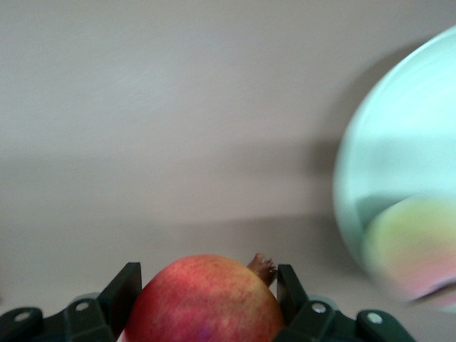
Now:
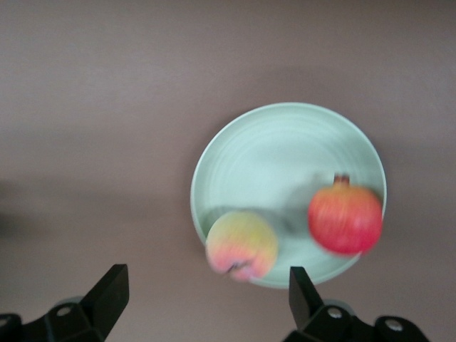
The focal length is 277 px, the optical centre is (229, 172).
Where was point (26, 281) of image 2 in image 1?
hidden
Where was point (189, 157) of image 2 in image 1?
[322, 124]
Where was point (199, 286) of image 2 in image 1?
hidden
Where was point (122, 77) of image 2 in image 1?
[218, 13]
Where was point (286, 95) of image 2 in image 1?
out of view
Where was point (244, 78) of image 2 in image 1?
out of view
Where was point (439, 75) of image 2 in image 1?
out of view
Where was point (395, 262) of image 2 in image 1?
out of view
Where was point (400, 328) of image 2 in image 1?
on the gripper
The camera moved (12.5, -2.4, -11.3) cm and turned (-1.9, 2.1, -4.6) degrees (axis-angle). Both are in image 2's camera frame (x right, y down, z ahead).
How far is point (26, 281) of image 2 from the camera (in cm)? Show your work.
In image 1: hidden, so can't triangulate
Depth by eye ≈ 41.1 cm
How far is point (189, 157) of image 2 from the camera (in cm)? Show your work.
In image 1: (322, 124)
Lens distortion: small
Without the rotation = (322, 124) rotated by (1.9, -2.1, 4.6) degrees = (315, 122)
Shift in x = 315 − 189 = 126 px
Pixels from centre = 315 − 229 = 86 px
Depth = (focal length × move right − pixels from centre × move ahead) ÷ shift = (277 × 12.5 − 86 × (-11.3)) ÷ 126 = (3462.5 − (-971.8)) ÷ 126 = 4434.3 ÷ 126 = 35.2 cm
